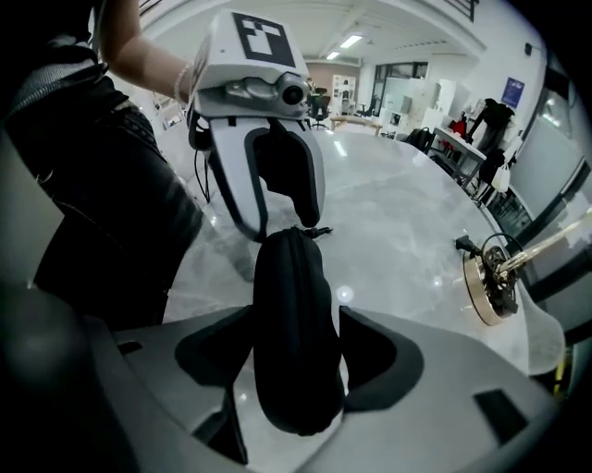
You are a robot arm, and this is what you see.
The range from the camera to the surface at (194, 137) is 8.7 cm.
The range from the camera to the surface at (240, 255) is 16.9 cm.
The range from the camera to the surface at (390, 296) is 13.0 cm.
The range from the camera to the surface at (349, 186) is 23.6 cm.
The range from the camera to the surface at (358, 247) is 16.7 cm.
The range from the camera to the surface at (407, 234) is 17.2 cm.
